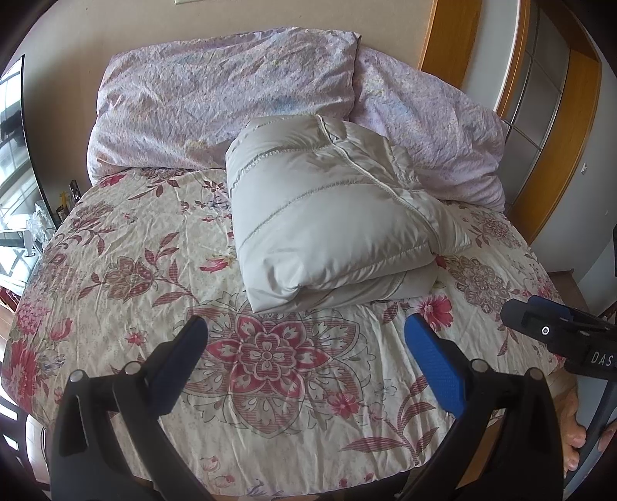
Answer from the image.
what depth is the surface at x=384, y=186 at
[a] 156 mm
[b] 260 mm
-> [b] 260 mm
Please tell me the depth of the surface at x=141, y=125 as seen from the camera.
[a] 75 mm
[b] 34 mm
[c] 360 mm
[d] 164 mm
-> [c] 360 mm
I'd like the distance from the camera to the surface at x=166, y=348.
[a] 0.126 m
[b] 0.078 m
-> [b] 0.078 m
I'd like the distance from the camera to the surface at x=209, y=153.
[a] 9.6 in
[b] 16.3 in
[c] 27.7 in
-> [b] 16.3 in
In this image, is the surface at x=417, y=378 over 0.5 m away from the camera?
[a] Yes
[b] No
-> [b] No
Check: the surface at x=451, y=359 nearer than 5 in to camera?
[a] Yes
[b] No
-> [a] Yes
